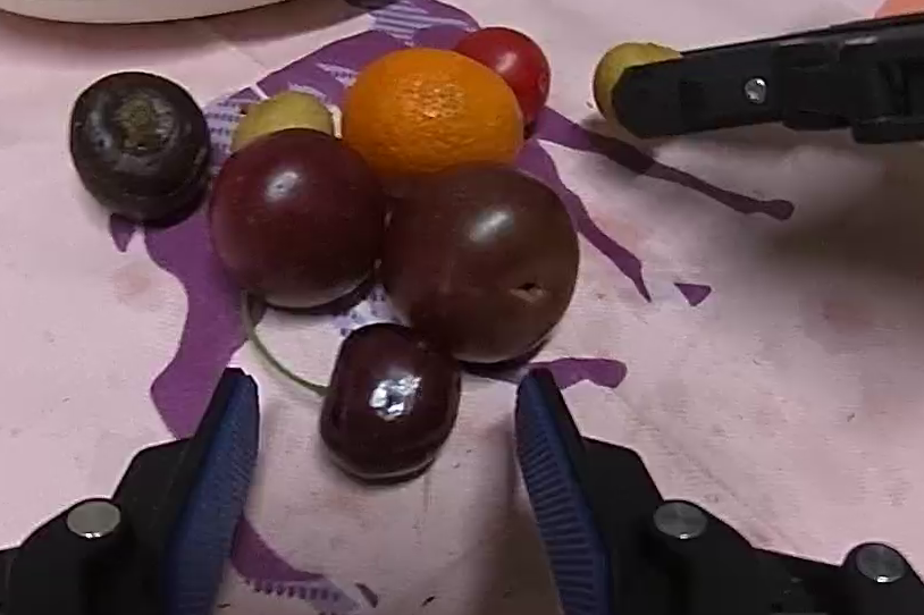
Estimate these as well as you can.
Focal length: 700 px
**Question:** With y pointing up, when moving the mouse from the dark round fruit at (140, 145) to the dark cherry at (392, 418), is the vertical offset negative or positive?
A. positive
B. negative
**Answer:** B.

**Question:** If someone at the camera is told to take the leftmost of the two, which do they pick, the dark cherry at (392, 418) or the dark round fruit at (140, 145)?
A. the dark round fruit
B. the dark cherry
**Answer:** A.

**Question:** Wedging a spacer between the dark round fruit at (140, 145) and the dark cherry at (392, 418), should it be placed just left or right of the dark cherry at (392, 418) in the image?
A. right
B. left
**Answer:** B.

